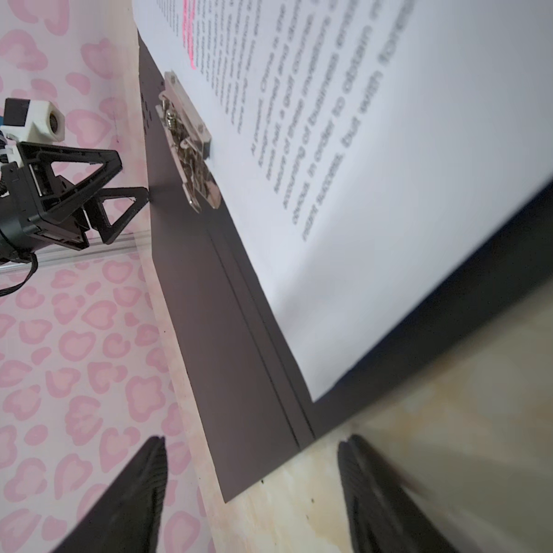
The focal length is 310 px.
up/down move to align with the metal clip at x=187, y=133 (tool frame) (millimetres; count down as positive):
-77
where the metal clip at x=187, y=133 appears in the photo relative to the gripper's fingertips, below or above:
above
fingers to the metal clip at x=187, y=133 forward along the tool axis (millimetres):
119
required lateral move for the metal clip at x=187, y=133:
left
